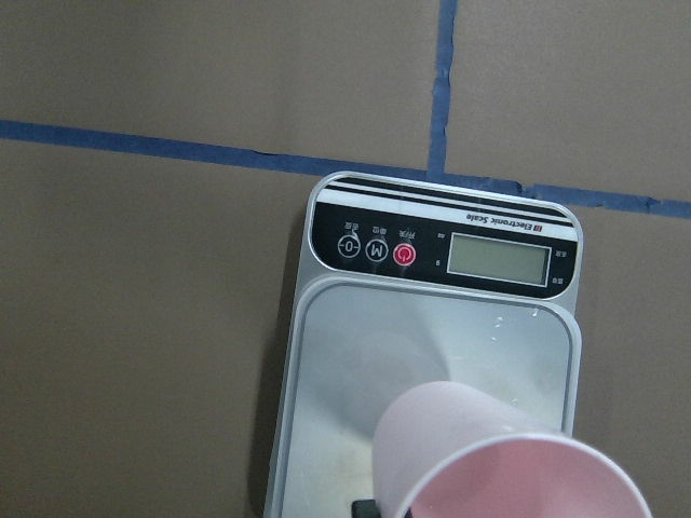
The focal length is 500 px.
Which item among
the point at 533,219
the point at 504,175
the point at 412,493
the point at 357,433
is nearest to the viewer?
the point at 412,493

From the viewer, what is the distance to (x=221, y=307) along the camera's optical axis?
27.4 cm

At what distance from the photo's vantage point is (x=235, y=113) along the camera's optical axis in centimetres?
27.7

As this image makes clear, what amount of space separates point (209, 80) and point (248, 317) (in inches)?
5.21

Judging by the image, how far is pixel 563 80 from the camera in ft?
0.951

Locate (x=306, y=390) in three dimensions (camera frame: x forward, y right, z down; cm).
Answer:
(24.4, -1.9, 6.2)

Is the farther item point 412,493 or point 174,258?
point 174,258

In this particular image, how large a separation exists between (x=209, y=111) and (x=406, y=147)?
11.0 cm

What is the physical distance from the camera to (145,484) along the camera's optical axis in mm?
270

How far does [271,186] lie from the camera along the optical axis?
0.910 ft

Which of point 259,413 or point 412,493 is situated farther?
point 259,413

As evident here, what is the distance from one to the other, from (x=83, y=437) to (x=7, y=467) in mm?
43

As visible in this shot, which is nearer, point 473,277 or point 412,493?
point 412,493

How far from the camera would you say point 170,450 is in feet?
0.890

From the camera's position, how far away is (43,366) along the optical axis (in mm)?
267

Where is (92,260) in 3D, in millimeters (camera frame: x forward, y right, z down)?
(270, -136, -1)

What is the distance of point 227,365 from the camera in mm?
274

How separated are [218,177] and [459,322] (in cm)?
15.0

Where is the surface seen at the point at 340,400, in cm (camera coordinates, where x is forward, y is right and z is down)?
(24.5, -0.3, 6.8)

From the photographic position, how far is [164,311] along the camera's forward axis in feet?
0.893

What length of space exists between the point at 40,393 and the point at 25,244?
0.262 feet

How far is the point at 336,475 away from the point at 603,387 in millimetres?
162

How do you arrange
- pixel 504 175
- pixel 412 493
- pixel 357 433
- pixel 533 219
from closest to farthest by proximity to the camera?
1. pixel 412 493
2. pixel 357 433
3. pixel 533 219
4. pixel 504 175
